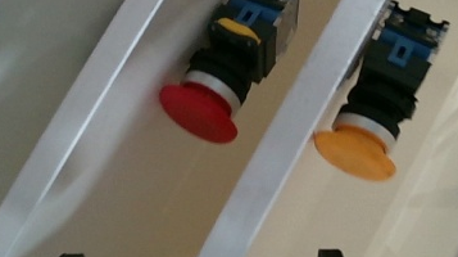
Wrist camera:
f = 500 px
So how long's the red-capped button seen at (193, 106)?
0.036 metres
